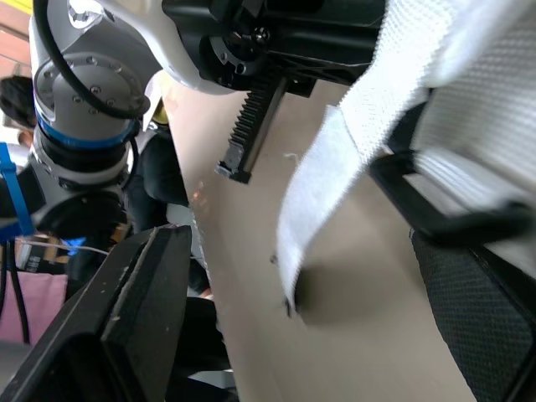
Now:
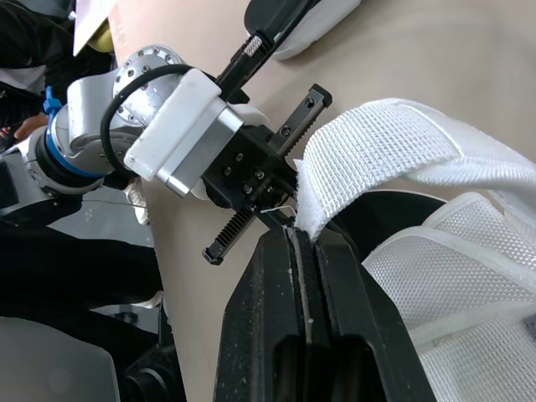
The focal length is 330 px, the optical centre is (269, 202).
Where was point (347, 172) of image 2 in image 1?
moved
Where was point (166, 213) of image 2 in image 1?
[207, 207]
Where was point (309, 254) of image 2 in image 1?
on the gripper
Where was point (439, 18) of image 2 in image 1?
out of view
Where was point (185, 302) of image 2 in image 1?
[233, 303]
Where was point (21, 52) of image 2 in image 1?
hidden
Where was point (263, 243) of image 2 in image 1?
on the gripper
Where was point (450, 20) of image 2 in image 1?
out of view
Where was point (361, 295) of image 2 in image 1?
on the gripper
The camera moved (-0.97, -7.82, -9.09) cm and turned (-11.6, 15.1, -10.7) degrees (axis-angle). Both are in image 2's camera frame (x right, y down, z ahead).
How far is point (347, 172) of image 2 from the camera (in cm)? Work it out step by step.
Match in image 1: it moved, so can't triangulate
Depth by eye ≈ 7.4 cm
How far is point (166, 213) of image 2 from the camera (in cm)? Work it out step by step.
Match in image 1: (207, 207)
Lens distortion: small
With the camera's turn undone = (207, 207) rotated by (11.6, -15.1, 10.7) degrees = (114, 115)
Shift in y = 115 - 213 = -98 px
Pixels from centre = 115 - 202 = -87 px
Depth = (focal length * move down - pixels from centre * move ahead) / shift = (330 * (-7.82) - (-87) * (-9.09)) / (-98) = (-2580.6 - 790.83) / (-98) = -3371.43 / (-98) = 34.4 cm
